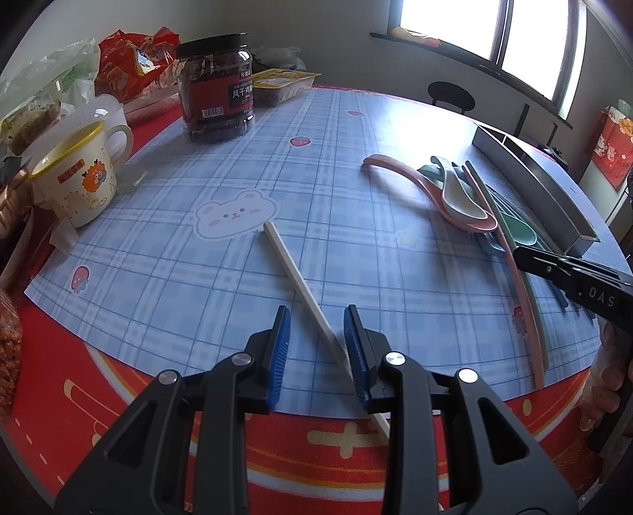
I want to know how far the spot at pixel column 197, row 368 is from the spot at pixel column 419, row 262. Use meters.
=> roughly 0.157 meters
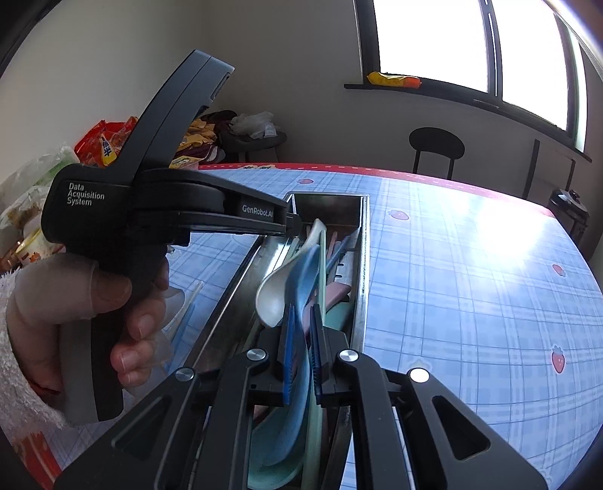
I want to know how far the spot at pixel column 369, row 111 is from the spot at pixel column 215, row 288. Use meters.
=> roughly 1.077 meters
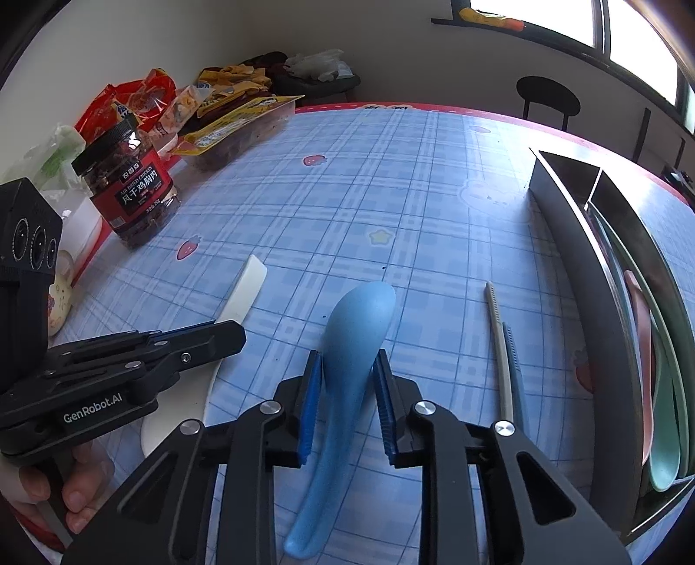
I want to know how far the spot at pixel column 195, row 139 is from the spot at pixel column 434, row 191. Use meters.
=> roughly 0.324 meters
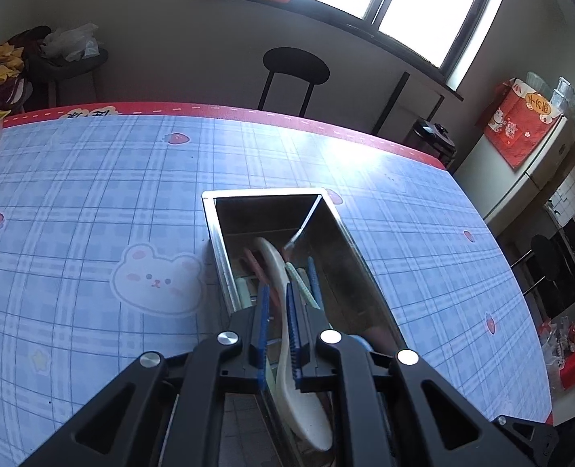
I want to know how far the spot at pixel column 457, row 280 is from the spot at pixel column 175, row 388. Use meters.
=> roughly 0.314 meters
